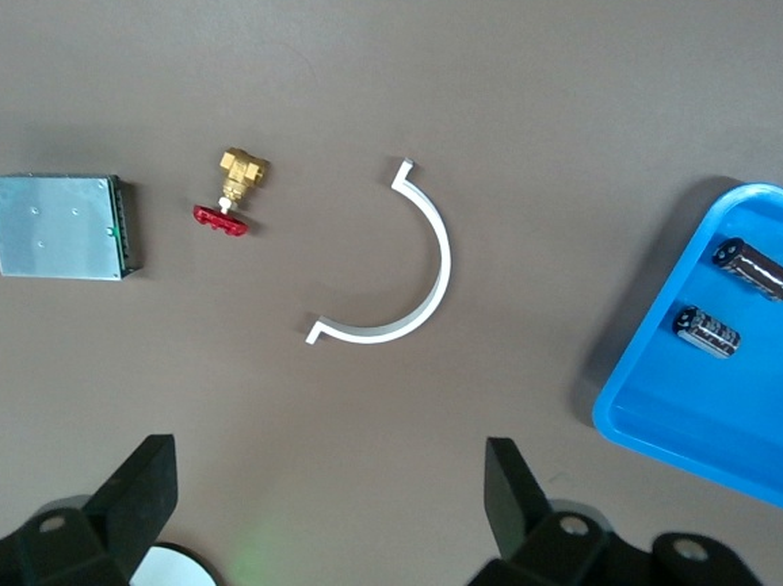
Would moving the gripper 46 cm in its pointing direction leave it still before the metal-cased module at <58, 226>?
Answer:
no
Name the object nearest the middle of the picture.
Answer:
A white curved C-shaped strip
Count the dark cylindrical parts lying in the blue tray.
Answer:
There are two dark cylindrical parts in the tray.
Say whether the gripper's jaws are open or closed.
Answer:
The gripper's jaws are open.
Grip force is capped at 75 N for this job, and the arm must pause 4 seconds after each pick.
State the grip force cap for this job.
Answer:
75 N
